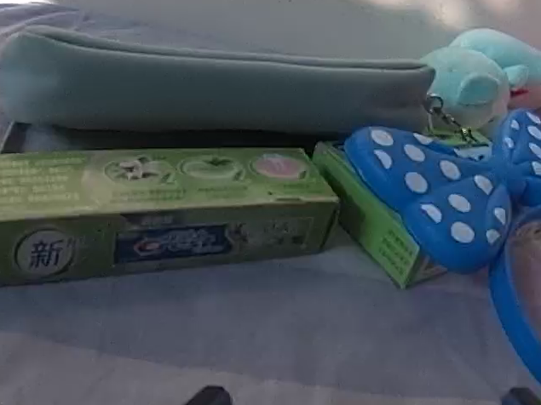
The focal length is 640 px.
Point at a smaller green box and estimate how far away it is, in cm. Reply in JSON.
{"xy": [383, 233], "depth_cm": 28.2}
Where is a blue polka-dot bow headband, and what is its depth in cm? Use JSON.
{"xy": [464, 190], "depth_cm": 27.8}
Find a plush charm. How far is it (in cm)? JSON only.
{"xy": [485, 67], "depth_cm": 39.3}
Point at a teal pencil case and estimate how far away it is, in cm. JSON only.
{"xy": [208, 88], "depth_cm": 25.7}
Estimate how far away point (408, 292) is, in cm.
28.2
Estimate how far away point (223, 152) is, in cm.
26.3
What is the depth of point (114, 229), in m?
0.216
